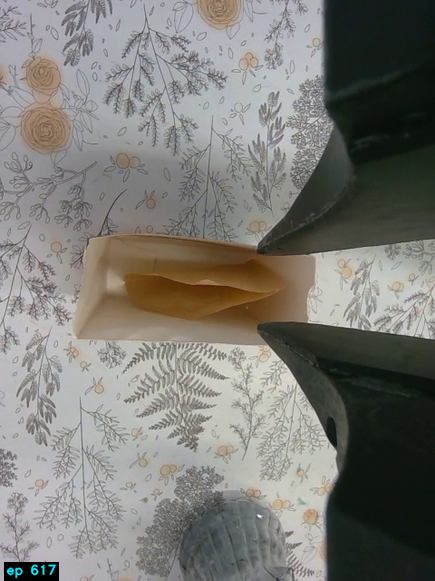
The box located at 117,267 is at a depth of 0.313 metres.
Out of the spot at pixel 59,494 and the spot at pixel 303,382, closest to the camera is the spot at pixel 303,382.
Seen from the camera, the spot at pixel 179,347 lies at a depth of 0.338 metres.
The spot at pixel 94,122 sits 0.297 metres from the camera.
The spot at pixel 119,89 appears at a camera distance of 0.297 metres.
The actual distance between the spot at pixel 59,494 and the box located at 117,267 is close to 0.227 metres.
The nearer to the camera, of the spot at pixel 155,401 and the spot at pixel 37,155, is the spot at pixel 37,155.
